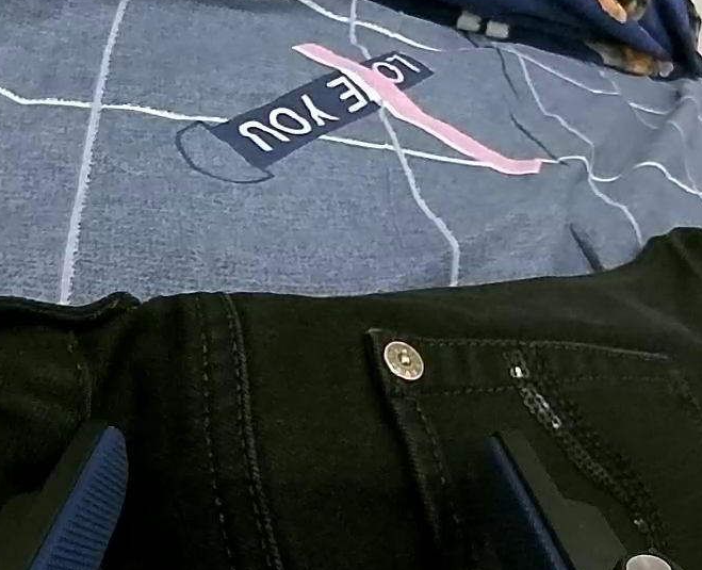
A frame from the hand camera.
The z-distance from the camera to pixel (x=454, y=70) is 36cm.
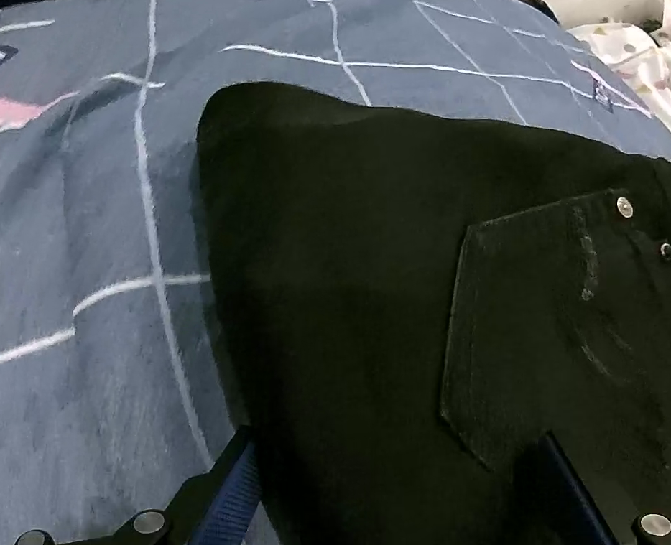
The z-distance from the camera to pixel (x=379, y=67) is 26cm.
